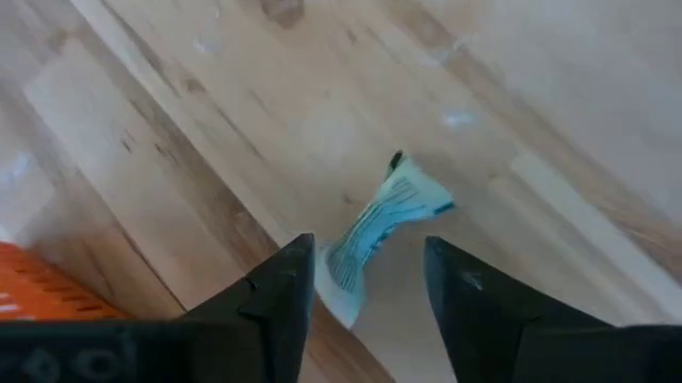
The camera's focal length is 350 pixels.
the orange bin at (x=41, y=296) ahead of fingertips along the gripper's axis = 7 millimetres.
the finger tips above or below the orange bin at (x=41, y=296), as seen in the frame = Above.
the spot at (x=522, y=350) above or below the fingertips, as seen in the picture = Below.
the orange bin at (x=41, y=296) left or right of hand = Left.
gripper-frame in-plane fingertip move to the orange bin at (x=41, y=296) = Left 120 millimetres, down 22 millimetres.
